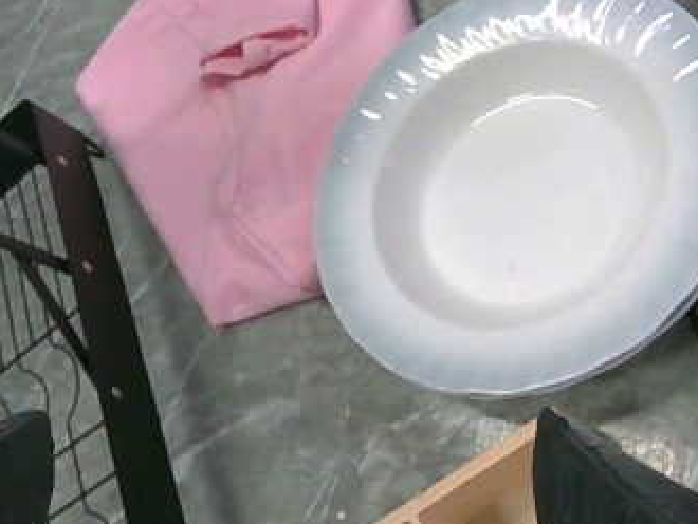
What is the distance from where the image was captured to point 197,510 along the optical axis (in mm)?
487

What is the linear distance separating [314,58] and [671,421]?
0.991 feet

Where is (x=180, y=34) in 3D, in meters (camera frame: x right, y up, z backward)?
(-0.125, 0.168, -0.626)

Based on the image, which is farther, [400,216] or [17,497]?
[400,216]

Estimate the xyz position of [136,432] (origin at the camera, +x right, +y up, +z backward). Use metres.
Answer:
(-0.123, -0.099, -0.470)

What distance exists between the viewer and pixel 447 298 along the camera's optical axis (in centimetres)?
41.6

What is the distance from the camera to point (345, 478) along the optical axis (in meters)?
0.444

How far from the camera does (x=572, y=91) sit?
0.419 meters

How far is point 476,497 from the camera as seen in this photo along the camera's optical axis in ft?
1.224

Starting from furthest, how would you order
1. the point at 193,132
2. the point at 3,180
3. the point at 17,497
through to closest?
the point at 3,180
the point at 193,132
the point at 17,497

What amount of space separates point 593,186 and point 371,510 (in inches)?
7.80

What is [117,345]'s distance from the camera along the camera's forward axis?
0.504m

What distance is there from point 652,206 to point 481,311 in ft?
0.297

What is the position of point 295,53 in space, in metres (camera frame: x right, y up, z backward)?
(-0.035, 0.131, -0.539)

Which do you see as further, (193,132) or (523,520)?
(193,132)

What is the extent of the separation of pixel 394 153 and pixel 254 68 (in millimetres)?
155

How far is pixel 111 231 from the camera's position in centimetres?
57.6

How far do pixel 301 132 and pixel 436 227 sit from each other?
0.120 meters

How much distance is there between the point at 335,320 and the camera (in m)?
0.482

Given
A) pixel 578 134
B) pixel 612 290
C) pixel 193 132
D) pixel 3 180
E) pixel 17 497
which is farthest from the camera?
pixel 3 180

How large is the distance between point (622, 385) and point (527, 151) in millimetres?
126

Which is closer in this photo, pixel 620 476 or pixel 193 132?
pixel 620 476

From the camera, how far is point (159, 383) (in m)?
0.536
